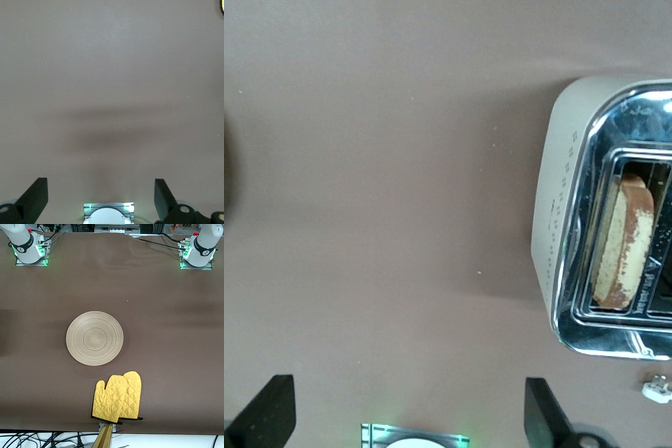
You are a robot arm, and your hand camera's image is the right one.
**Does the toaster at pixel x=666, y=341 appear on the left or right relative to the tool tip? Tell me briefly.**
Right!

